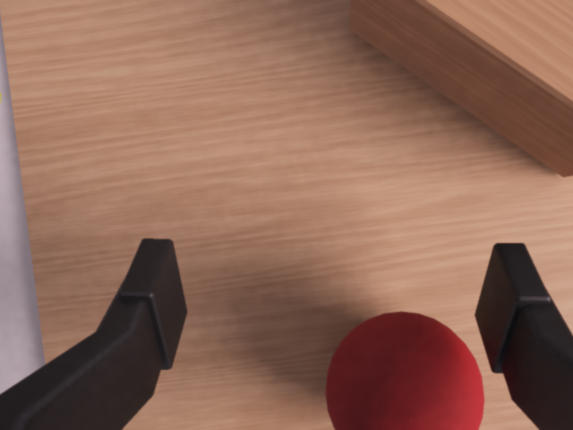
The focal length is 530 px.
Operator: the depth at point (415,302)?
Robot: 15.2 centimetres
Operator: In this image, which is closer: the ball at (404,377) or point (373,56)?
Robot: the ball at (404,377)
Operator: Tell me the distance from the camera to point (285,100).
Robot: 15.6 centimetres
Operator: How far back from the lens is point (260,119)?
Robot: 15.7 centimetres
Operator: Could you tell me how far apart the ball at (404,377) and point (373,56) really are?
Robot: 9.1 centimetres
Operator: Quick one: depth of point (119,52)?
Robot: 16.1 centimetres
